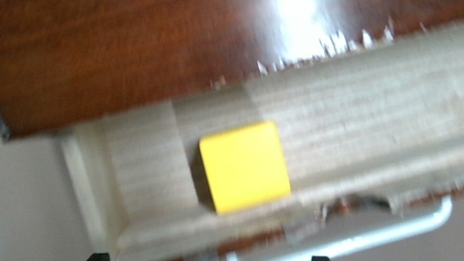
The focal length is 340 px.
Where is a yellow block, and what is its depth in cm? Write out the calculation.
Position in the image: (243, 158)
Opposite edges: (235, 128), (254, 205)
Apparent span = √((254 - 235)² + (205 - 128)²) = 79 px
True span ≈ 5.0 cm
Depth = focal length · true span / apparent span = 340 · 5.0 / 79 = 21.5 cm
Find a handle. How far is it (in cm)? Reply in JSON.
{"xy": [342, 237], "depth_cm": 24.4}
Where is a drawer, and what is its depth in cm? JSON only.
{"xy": [405, 121], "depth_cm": 26.7}
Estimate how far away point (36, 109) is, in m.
0.17
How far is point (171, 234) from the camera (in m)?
0.22
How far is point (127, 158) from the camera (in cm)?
25.9
